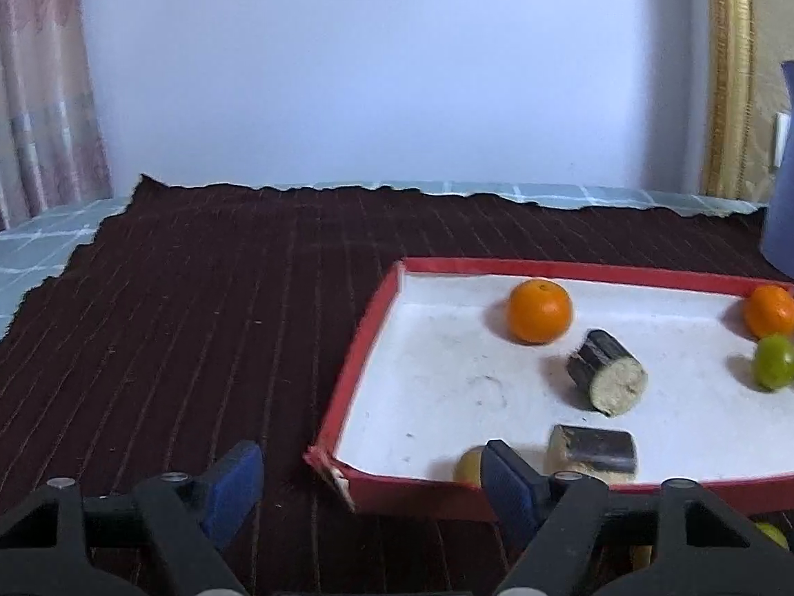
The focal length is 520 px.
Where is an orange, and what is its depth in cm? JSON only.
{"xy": [540, 307], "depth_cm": 29.0}
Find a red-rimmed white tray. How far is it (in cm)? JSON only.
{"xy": [432, 382], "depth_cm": 28.0}
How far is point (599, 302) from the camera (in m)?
0.326
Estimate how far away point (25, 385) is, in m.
0.290
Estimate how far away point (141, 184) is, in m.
0.661
